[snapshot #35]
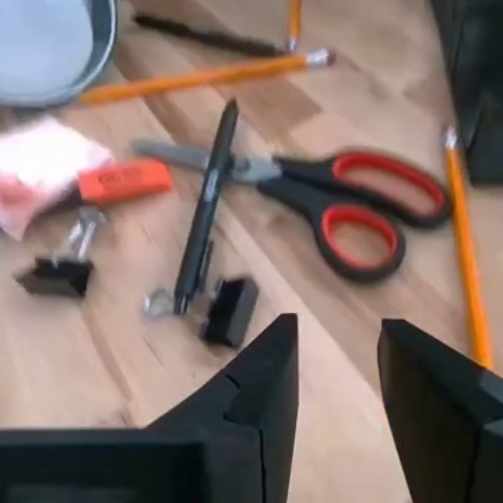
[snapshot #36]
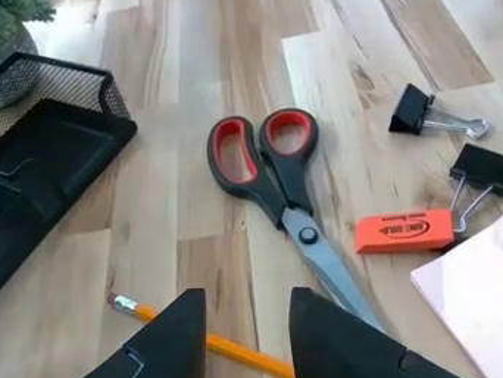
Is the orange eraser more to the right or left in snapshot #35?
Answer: Left
